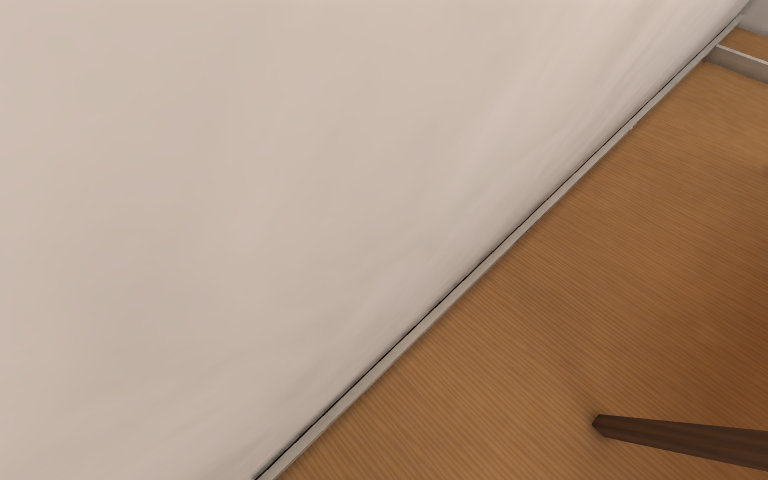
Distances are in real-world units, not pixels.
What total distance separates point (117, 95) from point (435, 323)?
115.1 centimetres

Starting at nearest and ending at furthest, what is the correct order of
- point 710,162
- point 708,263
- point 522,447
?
point 522,447
point 708,263
point 710,162

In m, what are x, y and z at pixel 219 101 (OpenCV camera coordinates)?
(-0.072, -0.061, 0.129)

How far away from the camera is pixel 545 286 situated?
3.927ft

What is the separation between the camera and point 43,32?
8.4 cm

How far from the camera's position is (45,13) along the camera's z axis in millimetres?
82

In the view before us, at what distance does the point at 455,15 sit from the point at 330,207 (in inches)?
6.20

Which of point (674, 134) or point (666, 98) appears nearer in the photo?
point (674, 134)

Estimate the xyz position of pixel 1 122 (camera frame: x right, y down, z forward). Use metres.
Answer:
(-0.118, -0.036, 0.090)

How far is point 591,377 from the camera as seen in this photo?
1037 millimetres

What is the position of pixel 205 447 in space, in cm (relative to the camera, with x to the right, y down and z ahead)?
(-25.4, 29.5, 41.7)

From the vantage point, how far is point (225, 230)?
17.9 cm

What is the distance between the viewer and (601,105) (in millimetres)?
760

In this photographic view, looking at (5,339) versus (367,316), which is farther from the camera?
(367,316)

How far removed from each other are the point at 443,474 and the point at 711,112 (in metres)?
2.256

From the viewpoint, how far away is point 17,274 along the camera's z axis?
120 mm

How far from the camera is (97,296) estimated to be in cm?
15.0

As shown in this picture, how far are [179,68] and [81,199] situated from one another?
0.216 feet

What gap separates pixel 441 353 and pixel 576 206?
3.070 ft

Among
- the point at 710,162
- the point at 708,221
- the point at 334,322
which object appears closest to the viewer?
the point at 334,322

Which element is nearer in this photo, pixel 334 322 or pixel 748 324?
pixel 334 322

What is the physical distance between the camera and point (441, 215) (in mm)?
452

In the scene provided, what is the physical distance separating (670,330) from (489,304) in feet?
2.161
